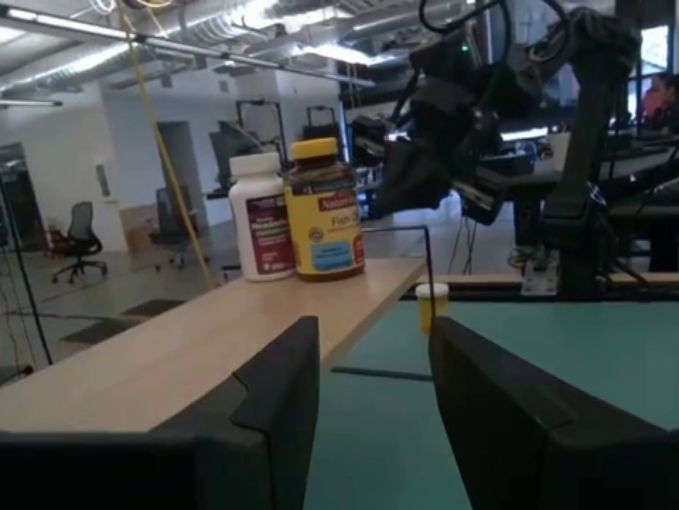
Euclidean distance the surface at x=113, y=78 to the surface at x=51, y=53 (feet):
2
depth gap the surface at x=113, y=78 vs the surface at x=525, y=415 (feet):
16
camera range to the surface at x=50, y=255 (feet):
16
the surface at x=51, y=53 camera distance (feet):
16
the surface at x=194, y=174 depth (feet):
16
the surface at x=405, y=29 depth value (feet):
16
